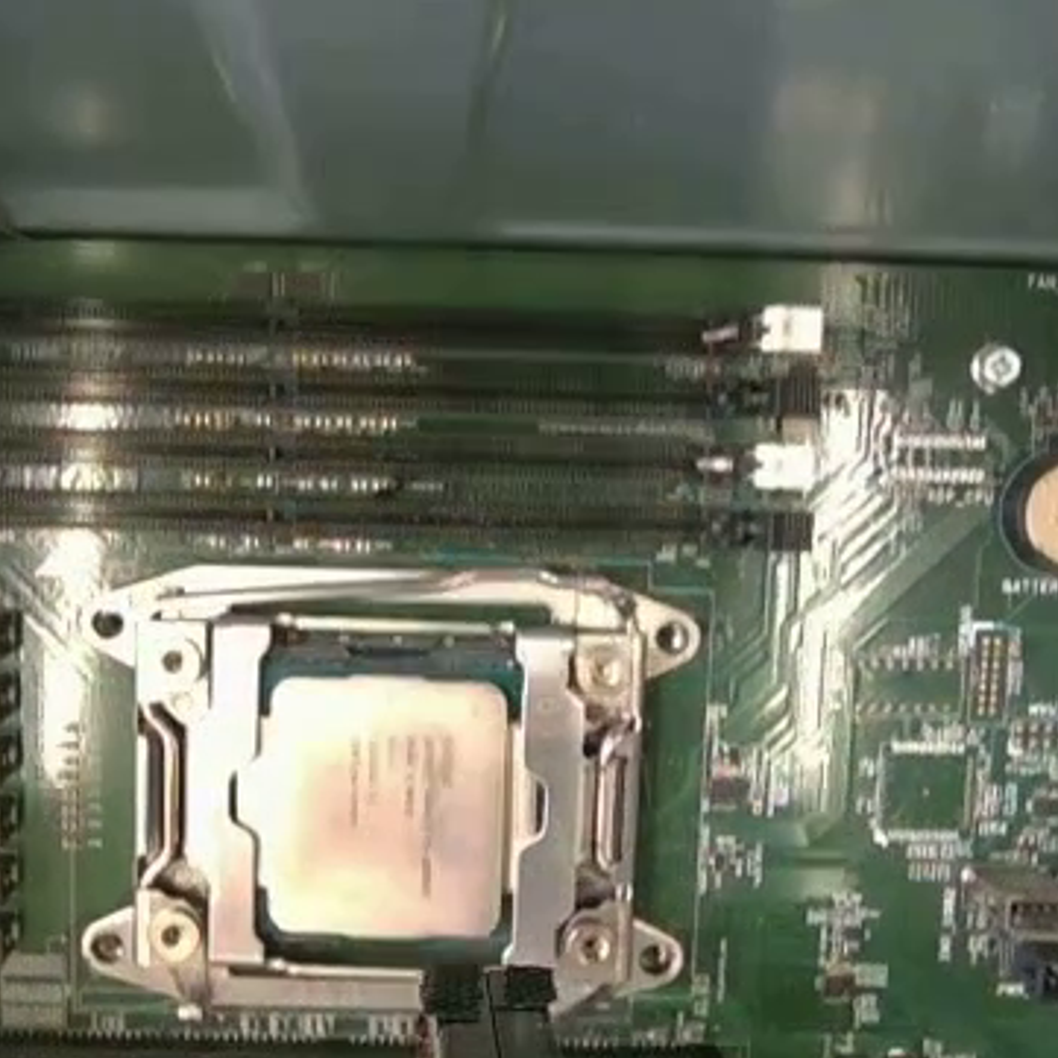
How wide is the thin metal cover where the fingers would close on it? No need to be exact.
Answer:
Somewhere near 43 mm.
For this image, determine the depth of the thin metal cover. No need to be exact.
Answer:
Looks like 188 mm.
